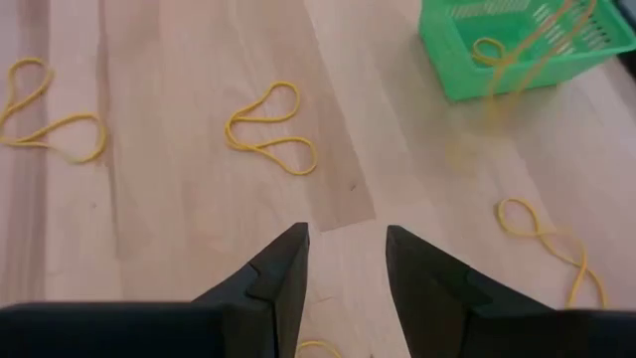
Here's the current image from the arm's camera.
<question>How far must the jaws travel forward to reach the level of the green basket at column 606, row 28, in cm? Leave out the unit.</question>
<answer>20.6</answer>
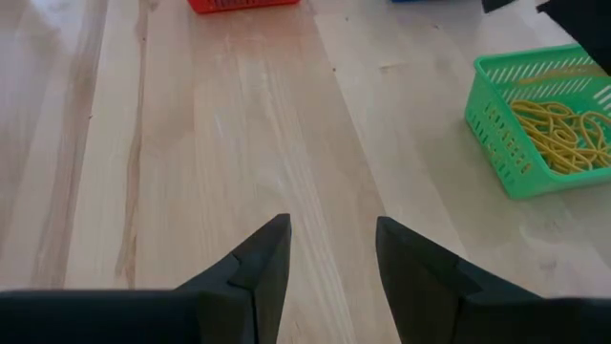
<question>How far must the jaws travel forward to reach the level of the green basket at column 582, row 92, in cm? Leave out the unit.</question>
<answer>19.9</answer>
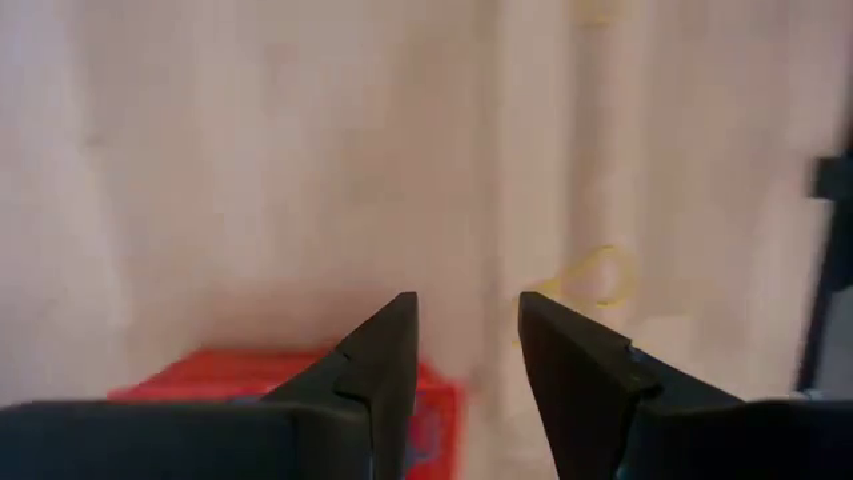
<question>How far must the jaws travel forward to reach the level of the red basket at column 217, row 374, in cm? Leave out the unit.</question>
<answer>7.0</answer>
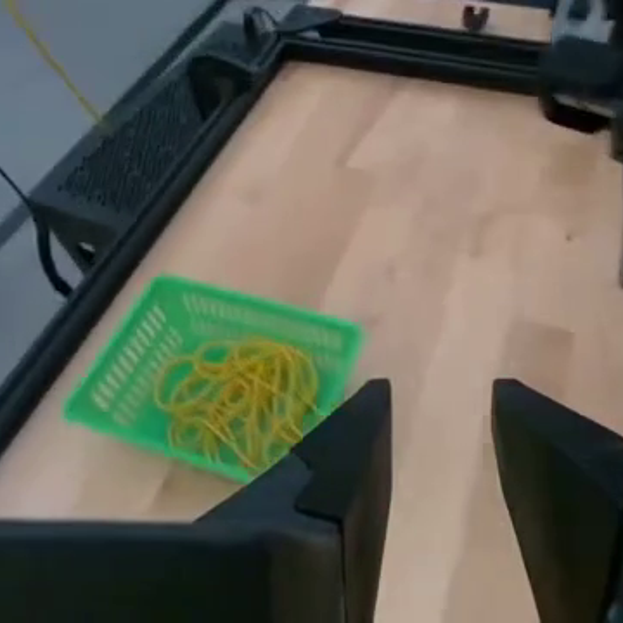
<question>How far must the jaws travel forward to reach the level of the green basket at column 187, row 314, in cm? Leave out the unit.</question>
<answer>27.4</answer>
